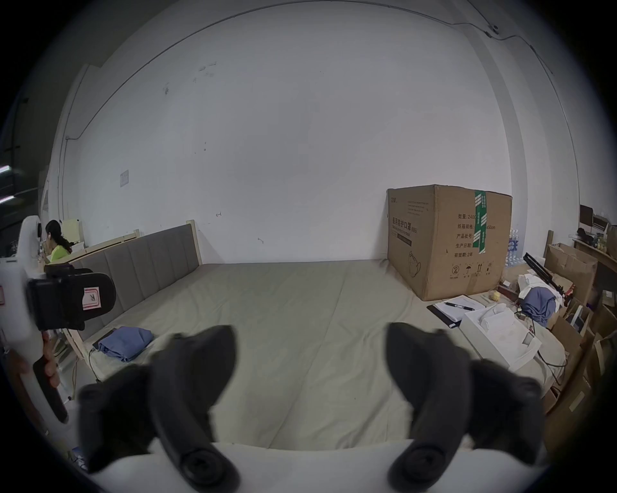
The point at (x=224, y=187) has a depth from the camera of 1.255 meters.
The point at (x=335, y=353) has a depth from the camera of 0.481 meters.
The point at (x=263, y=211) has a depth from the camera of 1.277 meters.
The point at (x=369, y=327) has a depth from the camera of 0.573 meters.
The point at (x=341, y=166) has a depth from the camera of 1.148 meters.
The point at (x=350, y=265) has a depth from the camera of 1.171 meters.
